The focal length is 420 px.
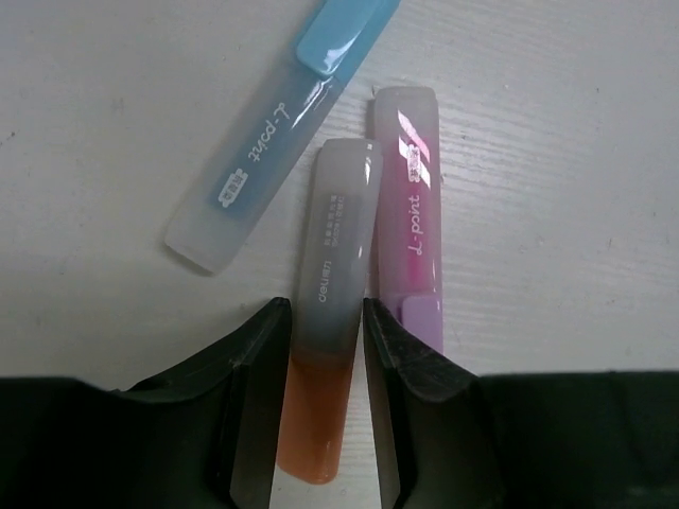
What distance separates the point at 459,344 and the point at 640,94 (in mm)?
132

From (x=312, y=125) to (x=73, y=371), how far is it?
117mm

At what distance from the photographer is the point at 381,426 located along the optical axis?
0.092 meters

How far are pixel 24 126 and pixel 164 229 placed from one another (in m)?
0.054

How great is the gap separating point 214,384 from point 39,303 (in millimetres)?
102

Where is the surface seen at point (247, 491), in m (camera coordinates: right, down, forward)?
(-0.020, 0.048, 0.086)

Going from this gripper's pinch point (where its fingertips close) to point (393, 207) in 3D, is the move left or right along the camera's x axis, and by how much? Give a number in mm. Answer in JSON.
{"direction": "right", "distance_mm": 24}

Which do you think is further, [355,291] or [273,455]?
[355,291]

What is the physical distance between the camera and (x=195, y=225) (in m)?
0.135

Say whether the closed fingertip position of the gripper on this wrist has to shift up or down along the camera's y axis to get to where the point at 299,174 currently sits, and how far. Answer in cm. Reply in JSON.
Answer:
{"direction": "up", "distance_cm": 4.7}

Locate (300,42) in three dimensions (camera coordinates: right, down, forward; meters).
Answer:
(-0.013, -0.070, 0.132)

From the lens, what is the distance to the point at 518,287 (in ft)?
0.560

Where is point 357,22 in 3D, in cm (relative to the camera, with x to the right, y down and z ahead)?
(0.5, -7.8, 13.5)

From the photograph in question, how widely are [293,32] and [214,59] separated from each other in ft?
0.097

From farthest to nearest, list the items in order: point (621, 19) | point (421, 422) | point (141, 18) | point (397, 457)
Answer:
point (621, 19) > point (141, 18) > point (397, 457) > point (421, 422)

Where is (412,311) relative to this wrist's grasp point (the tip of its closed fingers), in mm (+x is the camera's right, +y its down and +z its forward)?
(31, 2, 2)

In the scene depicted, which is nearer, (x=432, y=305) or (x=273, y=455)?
(x=273, y=455)

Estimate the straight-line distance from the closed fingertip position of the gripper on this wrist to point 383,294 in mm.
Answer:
21

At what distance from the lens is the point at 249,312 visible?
0.149 meters

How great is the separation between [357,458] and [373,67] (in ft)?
0.491

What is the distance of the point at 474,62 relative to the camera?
16.1 centimetres

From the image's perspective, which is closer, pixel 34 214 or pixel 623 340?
pixel 34 214

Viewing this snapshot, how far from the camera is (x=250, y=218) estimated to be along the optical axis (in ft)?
0.457

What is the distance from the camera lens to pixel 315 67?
134mm

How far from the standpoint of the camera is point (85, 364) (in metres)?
0.140

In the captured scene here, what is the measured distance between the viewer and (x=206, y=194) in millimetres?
135

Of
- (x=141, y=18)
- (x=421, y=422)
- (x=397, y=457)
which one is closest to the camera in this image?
(x=421, y=422)
